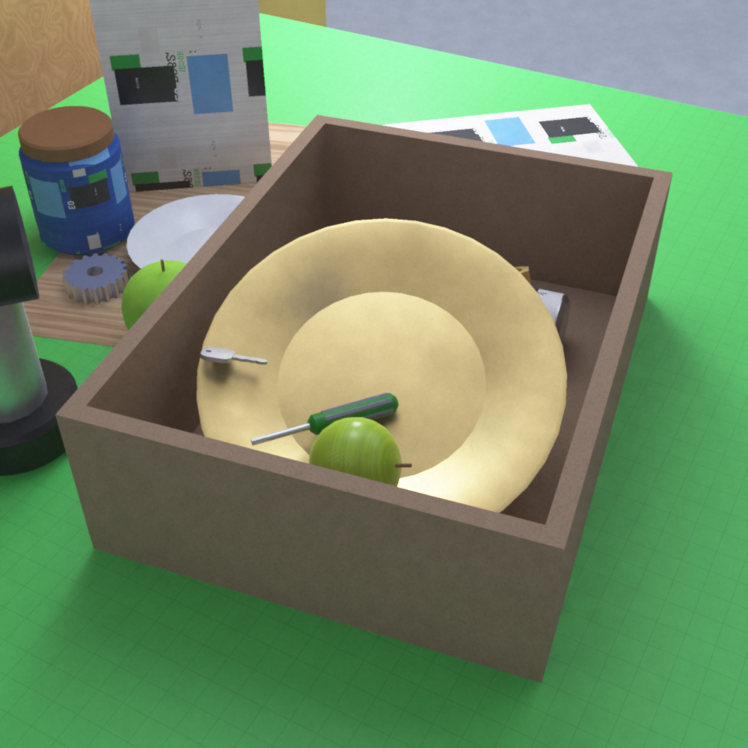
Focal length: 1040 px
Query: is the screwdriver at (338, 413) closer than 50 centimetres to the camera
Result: no
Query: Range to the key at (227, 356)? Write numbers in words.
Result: sixty-nine centimetres
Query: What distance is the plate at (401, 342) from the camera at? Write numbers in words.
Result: seventy-two centimetres
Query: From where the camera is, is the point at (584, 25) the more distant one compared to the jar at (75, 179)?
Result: yes
